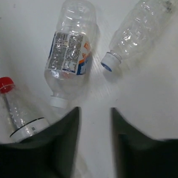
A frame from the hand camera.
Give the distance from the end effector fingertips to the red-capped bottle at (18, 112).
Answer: ~23.2 cm
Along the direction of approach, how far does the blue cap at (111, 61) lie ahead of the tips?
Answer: ~14.3 cm
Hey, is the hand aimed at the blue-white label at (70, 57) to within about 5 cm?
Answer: nope
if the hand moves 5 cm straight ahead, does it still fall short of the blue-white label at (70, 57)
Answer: yep
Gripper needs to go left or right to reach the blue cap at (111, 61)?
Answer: right
